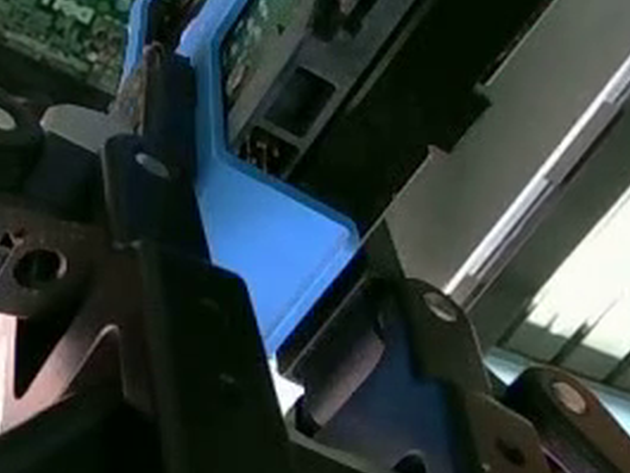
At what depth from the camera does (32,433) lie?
75mm

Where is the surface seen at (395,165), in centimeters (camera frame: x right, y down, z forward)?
(1.1, -1.0, 13.8)

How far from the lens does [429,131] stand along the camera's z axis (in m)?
0.136

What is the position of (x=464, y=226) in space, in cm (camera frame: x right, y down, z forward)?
(5.5, -0.4, 36.6)

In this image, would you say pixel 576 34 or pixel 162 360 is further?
pixel 576 34

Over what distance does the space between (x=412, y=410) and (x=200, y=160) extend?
0.147ft

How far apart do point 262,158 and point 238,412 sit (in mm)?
63

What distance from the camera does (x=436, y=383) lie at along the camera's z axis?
0.109m

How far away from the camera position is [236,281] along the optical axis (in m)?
0.098

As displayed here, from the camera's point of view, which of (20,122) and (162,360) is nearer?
(162,360)

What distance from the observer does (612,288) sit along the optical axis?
57.7 centimetres

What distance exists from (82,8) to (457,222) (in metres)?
0.199

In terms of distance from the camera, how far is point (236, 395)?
0.272 feet

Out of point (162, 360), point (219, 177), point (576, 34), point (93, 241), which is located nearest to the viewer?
point (162, 360)

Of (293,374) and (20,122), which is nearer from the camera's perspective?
(20,122)

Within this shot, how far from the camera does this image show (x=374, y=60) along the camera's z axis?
5.18 inches

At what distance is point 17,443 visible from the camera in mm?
73

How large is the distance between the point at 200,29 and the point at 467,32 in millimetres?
55

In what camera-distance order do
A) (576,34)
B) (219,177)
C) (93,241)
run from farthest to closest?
(576,34), (219,177), (93,241)

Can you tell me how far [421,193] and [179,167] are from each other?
32.7 centimetres

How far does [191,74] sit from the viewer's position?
0.506 feet

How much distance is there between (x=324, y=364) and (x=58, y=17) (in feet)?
1.129

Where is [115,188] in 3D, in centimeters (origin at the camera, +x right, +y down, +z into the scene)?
(-2.3, -0.5, 10.7)
